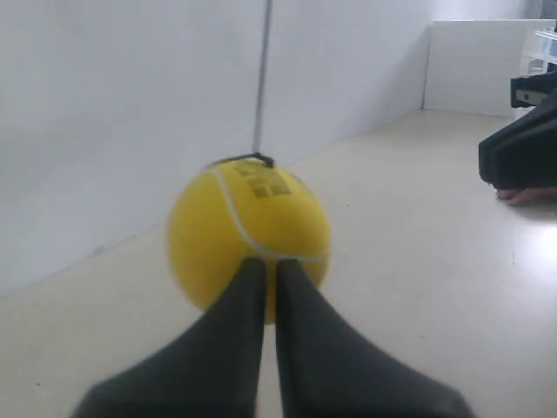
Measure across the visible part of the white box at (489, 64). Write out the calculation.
Actual span ≈ 28.7 cm
Edge pixels: (428, 57), (541, 70)
Apparent span = √((541 - 428)² + (70 - 57)²) = 114 px
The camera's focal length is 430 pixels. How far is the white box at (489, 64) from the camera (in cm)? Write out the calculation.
Depth = focal length × actual span / apparent span = 430 × 28.7 / 114 = 108.3 cm
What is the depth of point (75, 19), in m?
0.42
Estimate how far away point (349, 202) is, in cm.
61.5
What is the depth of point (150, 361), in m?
0.07
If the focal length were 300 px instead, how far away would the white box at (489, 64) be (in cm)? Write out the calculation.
Depth = focal length × actual span / apparent span = 300 × 28.7 / 114 = 75.5 cm
